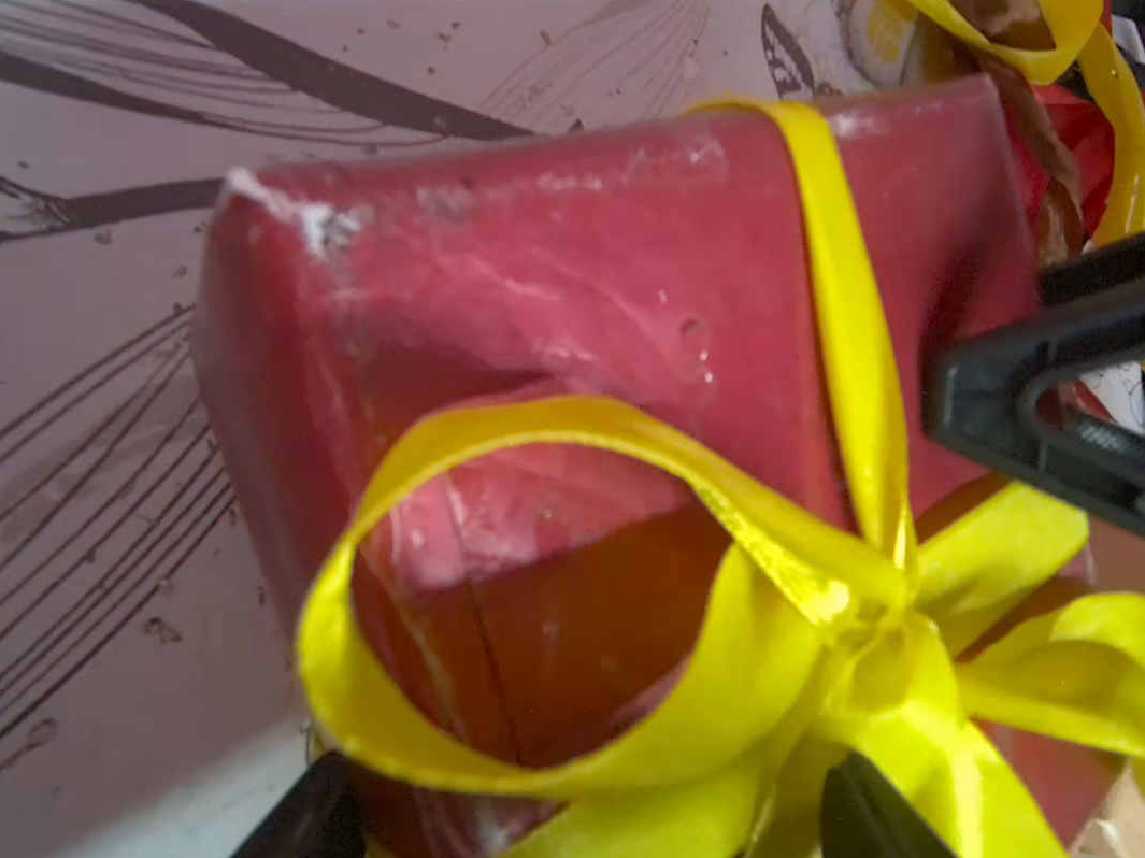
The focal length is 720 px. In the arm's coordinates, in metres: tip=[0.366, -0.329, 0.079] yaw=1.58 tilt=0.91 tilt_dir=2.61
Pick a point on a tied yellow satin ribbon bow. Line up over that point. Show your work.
Tied yellow satin ribbon bow: pixel (825, 668)
Going straight down, the gripper lands at: (601, 792)
Gap right in the image ≈ 0.018 m
Gap up in the image ≈ 0.015 m
Image right, in the arm's axes = (cos(yaw), sin(yaw)) = (cos(1.58), sin(1.58)) = (-0.009, 1.000)
Image up, in the arm's axes = (-sin(yaw), cos(yaw)) = (-1.000, -0.009)
Move = gap right × image right + gap up × image up = 0.018 × (-0.009, 1.000) + 0.015 × (-1.000, -0.009) = (-0.015, 0.018) m
Goal = tip + move = (0.366, -0.329) + (-0.015, 0.018) = (0.351, -0.311) m
Length of the move = √((-0.015)² + 0.018²) = 0.023 m
Already lined up (within 0.02 m)? 0.023 ≥ 0.02, so no
